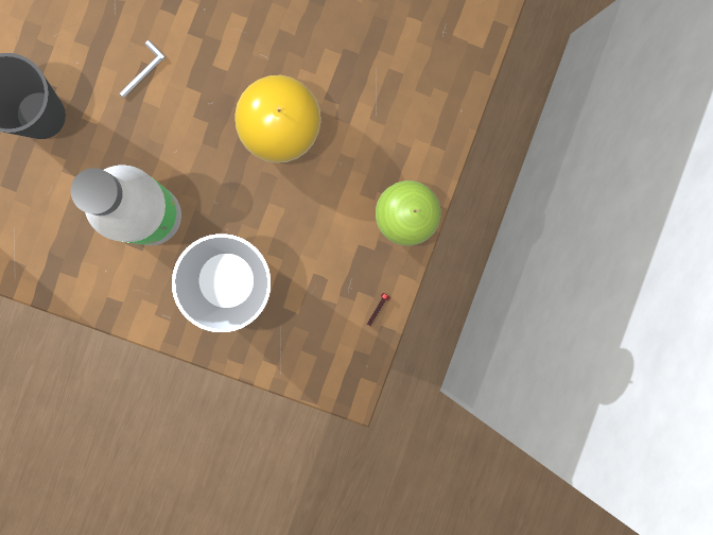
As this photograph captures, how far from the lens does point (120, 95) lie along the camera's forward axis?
2.171ft

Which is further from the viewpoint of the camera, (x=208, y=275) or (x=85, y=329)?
(x=85, y=329)

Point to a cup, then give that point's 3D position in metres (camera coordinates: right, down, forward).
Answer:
(14,98), at (-0.323, -0.160, 0.633)

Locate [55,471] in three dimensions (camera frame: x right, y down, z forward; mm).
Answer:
(-642, 436, 1435)

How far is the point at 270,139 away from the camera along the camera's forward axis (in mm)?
618

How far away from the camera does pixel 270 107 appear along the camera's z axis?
611 millimetres

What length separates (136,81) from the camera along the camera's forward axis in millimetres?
661

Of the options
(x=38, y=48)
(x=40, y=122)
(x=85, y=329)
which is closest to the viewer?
(x=40, y=122)

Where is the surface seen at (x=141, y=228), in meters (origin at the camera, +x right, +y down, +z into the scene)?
(-0.166, -0.030, 0.525)

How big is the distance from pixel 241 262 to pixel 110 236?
17.2 centimetres

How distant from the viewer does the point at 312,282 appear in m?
0.692

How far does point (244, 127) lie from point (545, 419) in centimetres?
65.7

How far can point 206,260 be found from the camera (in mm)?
669

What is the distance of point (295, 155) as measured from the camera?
0.641 m

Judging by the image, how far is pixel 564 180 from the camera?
1.298 metres

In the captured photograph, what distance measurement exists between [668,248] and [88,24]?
0.721 meters

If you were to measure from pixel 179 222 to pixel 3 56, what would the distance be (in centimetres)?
21.0

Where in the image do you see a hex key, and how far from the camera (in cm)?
[145, 69], 66.3 cm
